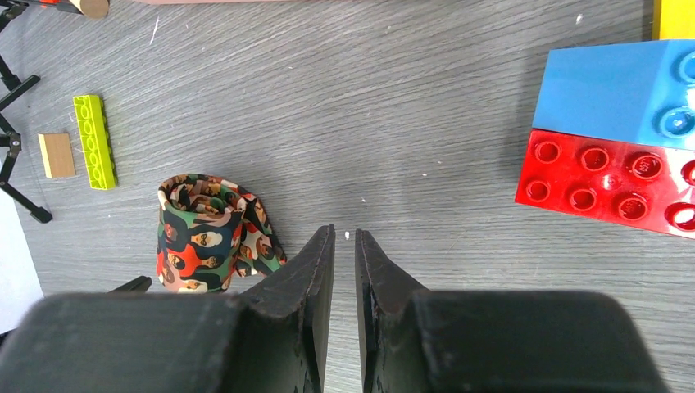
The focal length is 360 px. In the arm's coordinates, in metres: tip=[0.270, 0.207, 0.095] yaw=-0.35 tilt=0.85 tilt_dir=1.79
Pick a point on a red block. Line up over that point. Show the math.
Red block: at (606, 180)
Where the gripper would land: (413, 203)
Gap right in the picture ≈ 0.093 m
Gap up in the picture ≈ 0.026 m
Picture right, in the arm's axes = (cos(yaw), sin(yaw)) = (cos(-0.35), sin(-0.35)) = (0.939, -0.343)
Picture up, in the arm's axes = (-sin(yaw), cos(yaw)) = (0.343, 0.939)
Move = gap right × picture right + gap up × picture up = 0.093 × (0.939, -0.343) + 0.026 × (0.343, 0.939) = (0.096, -0.007) m
New position = tip + move = (0.270, 0.207) + (0.096, -0.007) = (0.366, 0.200) m
Distance to move = √(0.096² + (-0.007)²) = 0.096 m
Lined up before moving (within 0.02 m)? 0.096 ≥ 0.02, so no
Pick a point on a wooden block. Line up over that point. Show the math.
Wooden block: at (56, 149)
Where the gripper would land: (413, 203)
Gap right in the picture ≈ -0.419 m
Gap up in the picture ≈ 0.022 m
Picture right, in the arm's axes = (cos(yaw), sin(yaw)) = (cos(-0.35), sin(-0.35)) = (0.939, -0.343)
Picture up, in the arm's axes = (-sin(yaw), cos(yaw)) = (0.343, 0.939)
Move = gap right × picture right + gap up × picture up = -0.419 × (0.939, -0.343) + 0.022 × (0.343, 0.939) = (-0.386, 0.164) m
New position = tip + move = (0.270, 0.207) + (-0.386, 0.164) = (-0.116, 0.371) m
Distance to move = √((-0.386)² + 0.164²) = 0.419 m
Lined up before moving (within 0.02 m)? 0.419 ≥ 0.02, so no
